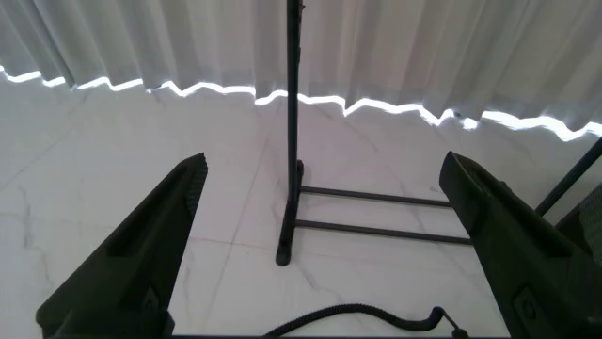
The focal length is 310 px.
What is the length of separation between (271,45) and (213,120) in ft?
1.291

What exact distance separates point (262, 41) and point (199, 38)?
28.7 cm

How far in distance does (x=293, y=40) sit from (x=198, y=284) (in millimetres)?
641

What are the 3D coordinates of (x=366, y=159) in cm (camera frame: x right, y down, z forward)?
(25.5, -4.1, 116.6)

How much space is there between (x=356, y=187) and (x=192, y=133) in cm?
68.8

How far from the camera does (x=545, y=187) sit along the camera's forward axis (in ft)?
3.646

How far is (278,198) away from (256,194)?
7.7cm

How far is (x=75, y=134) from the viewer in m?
1.197

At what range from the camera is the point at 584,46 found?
1.171 meters

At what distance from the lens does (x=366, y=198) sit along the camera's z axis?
1.021m

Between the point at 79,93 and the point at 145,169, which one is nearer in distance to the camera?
the point at 145,169

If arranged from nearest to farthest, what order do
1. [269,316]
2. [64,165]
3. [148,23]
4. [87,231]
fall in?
[269,316] → [87,231] → [64,165] → [148,23]

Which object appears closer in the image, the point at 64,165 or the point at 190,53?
the point at 64,165

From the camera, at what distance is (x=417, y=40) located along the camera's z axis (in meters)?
1.203

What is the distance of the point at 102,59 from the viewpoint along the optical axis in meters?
1.357

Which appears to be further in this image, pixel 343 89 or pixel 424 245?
pixel 343 89

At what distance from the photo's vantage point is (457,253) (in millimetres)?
892

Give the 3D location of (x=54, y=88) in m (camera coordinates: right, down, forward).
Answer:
(-1.160, -0.384, 1.417)

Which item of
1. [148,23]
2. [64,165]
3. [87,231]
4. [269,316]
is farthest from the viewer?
[148,23]

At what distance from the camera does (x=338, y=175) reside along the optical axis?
43.35 inches

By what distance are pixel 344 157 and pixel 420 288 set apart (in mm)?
533

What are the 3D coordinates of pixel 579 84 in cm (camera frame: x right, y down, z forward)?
(116.8, -35.9, 125.8)

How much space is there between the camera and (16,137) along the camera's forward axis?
1.174 meters
